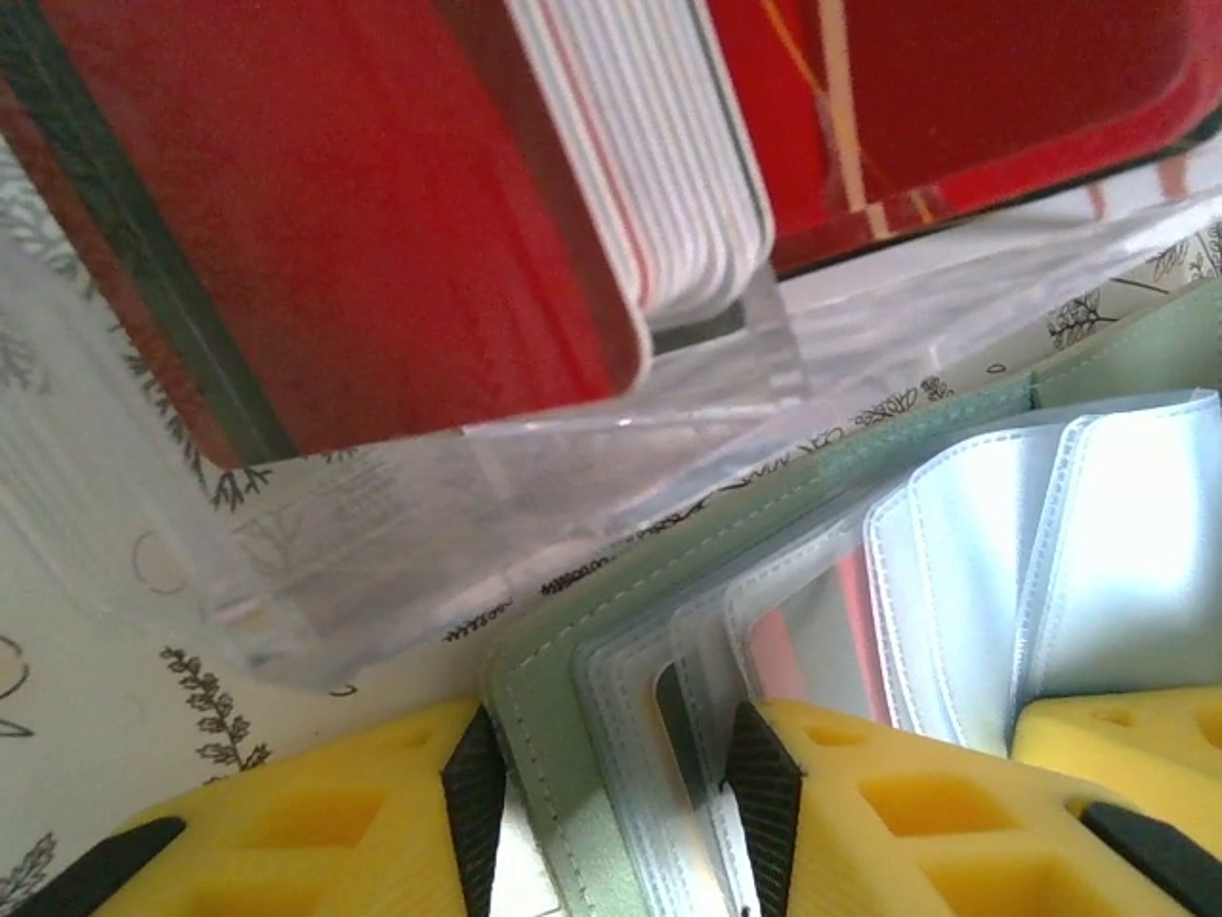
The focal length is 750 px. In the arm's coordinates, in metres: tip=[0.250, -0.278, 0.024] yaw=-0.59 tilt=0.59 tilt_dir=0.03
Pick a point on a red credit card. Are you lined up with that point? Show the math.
Red credit card: at (440, 297)
Spot straight below the gripper: (608, 712)
Gap right in the picture ≈ -0.033 m
Gap up in the picture ≈ 0.049 m
Picture right, in the arm's axes = (cos(yaw), sin(yaw)) = (cos(-0.59), sin(-0.59)) = (0.831, -0.556)
Picture up, in the arm's axes = (-sin(yaw), cos(yaw)) = (0.556, 0.831)
Move = gap right × picture right + gap up × picture up = -0.033 × (0.831, -0.556) + 0.049 × (0.556, 0.831) = (0.000, 0.059) m
Target = tip + move = (0.250, -0.278) + (0.000, 0.059) = (0.250, -0.219) m
Length of the move = √(0.000² + 0.059²) = 0.059 m
Lined up (within 0.02 m)? 0.059 ≥ 0.02, so no
